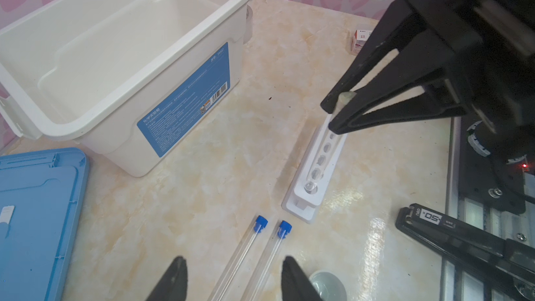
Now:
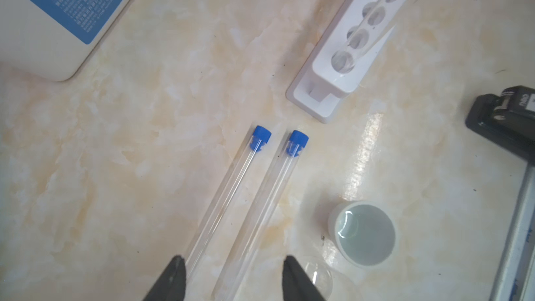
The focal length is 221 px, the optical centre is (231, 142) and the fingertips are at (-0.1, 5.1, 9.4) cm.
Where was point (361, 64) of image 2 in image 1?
[321, 187]
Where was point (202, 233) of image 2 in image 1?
[217, 291]
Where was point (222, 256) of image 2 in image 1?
out of view
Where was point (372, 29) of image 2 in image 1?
[321, 167]
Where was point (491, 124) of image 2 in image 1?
[409, 227]
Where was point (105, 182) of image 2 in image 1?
[154, 247]
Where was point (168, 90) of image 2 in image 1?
[203, 188]
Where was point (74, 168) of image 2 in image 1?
[135, 234]
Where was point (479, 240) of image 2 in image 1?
out of view
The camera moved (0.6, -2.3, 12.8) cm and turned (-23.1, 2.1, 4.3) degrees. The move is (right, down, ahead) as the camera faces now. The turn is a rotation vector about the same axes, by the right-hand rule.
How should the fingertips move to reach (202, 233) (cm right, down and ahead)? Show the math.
Match in image 1: (217, 291)
Lens distortion: small, but non-square pixels can throw off triangulation
Estimated depth ≈ 20.4 cm
Right of the camera ≈ -2.7 cm
Down from the camera ≈ 7.9 cm
Offset = (right, down, depth) − fingertips = (-2.7, 7.9, 20.4) − (-0.1, 5.1, 9.4) = (-2.6, 2.8, 11.0) cm
Would the fingertips close on that exact spot? no
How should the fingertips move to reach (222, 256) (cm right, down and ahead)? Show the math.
Match in image 1: out of view, so can't triangulate
Estimated depth ≈ 20.1 cm
Right of the camera ≈ -0.8 cm
Down from the camera ≈ 9.7 cm
Offset = (right, down, depth) − fingertips = (-0.8, 9.7, 20.1) − (-0.1, 5.1, 9.4) = (-0.7, 4.6, 10.7) cm
Would the fingertips close on that exact spot? no
